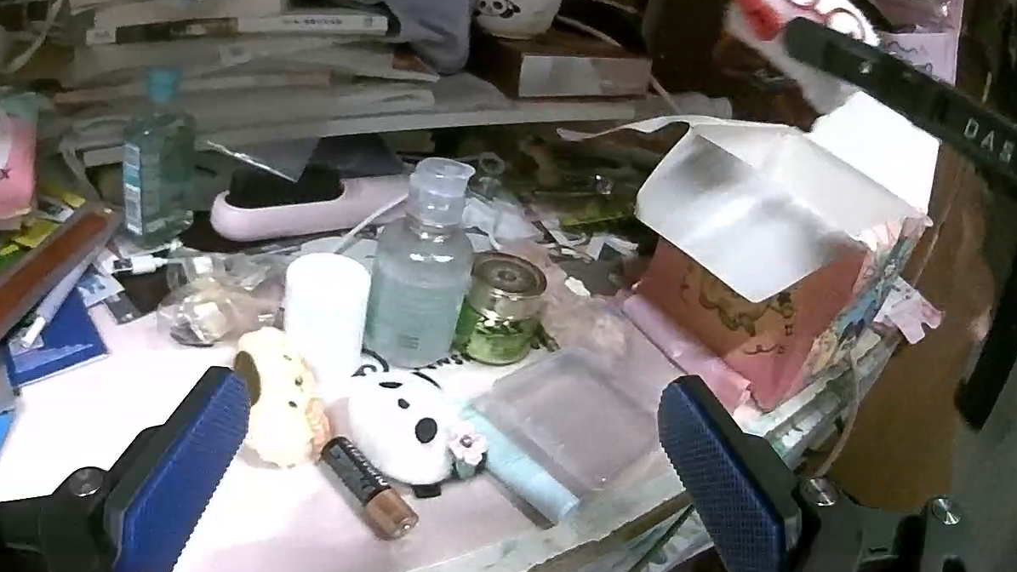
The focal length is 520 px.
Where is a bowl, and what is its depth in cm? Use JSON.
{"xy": [517, 2], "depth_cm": 46.1}
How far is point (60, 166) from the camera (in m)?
0.300
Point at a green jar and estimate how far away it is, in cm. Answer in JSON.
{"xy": [503, 309], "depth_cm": 26.9}
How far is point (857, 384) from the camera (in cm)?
33.7
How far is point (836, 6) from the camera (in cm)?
14.5
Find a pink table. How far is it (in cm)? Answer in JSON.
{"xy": [296, 561], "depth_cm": 15.7}
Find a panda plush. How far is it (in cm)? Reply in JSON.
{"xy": [402, 425], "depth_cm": 19.6}
